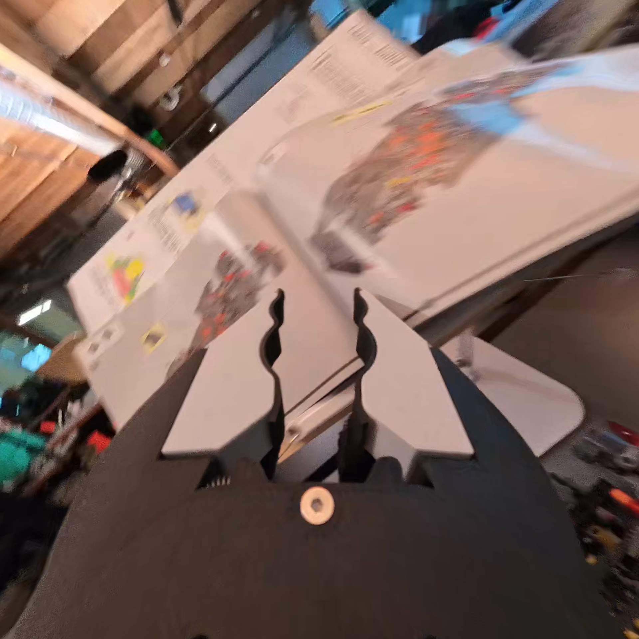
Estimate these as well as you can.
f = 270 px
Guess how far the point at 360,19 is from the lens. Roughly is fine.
In camera coordinates, the point at 360,19 has a depth of 264mm.
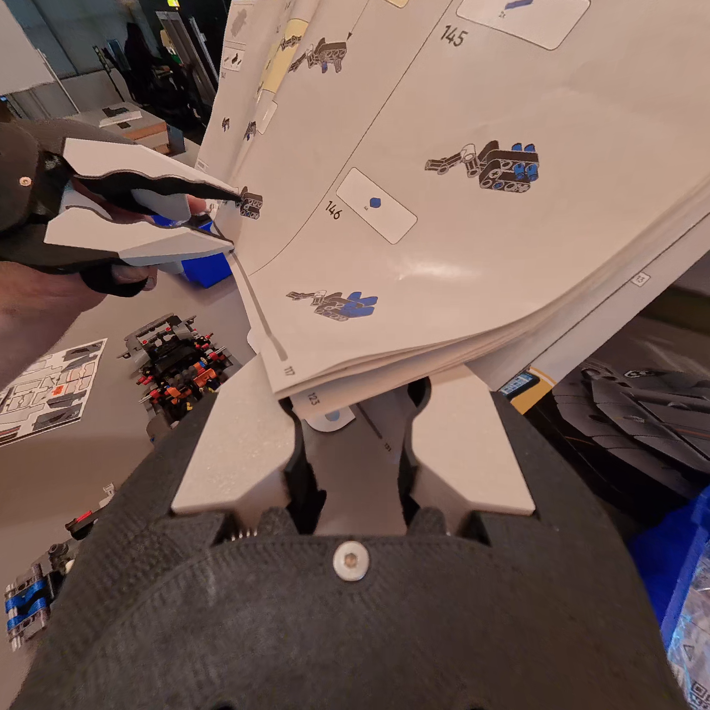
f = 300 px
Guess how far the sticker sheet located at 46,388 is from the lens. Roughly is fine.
In camera coordinates, the sticker sheet located at 46,388 has a depth of 429mm.
